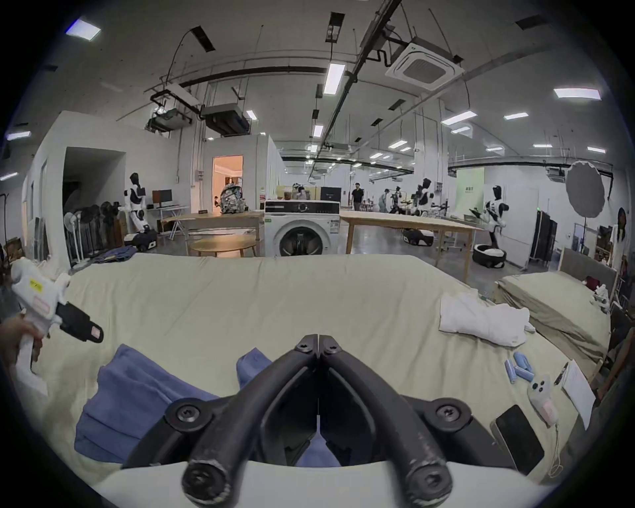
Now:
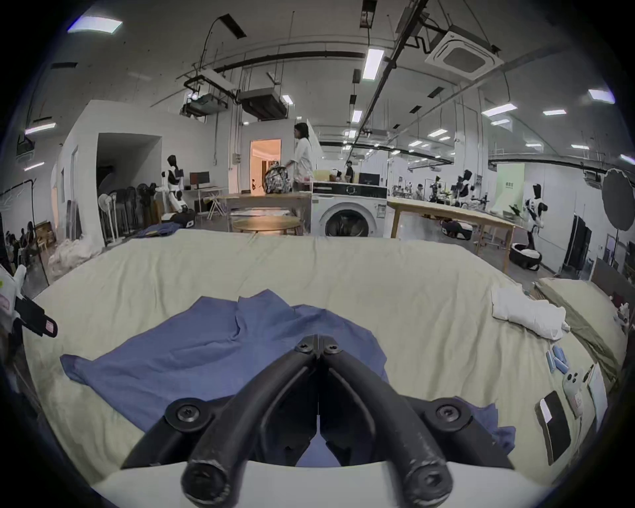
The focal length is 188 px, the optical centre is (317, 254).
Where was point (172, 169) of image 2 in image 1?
[134, 187]
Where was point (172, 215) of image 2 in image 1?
[134, 235]
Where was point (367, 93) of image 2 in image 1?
[329, 108]
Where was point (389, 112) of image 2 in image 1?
[351, 126]
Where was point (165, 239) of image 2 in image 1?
[122, 265]
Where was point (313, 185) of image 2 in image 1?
[265, 204]
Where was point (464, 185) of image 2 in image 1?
[424, 193]
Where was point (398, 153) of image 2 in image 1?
[360, 165]
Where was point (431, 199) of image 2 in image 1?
[391, 210]
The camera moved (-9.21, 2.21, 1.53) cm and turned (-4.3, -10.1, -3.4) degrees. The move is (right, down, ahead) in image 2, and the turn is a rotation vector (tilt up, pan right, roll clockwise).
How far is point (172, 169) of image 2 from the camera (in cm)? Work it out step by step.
In image 1: (134, 187)
Lens distortion: too large to triangulate
Estimated depth ≈ 271.6 cm
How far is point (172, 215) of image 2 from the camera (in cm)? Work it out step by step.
In image 1: (134, 235)
Lens distortion: too large to triangulate
Estimated depth ≈ 295.5 cm
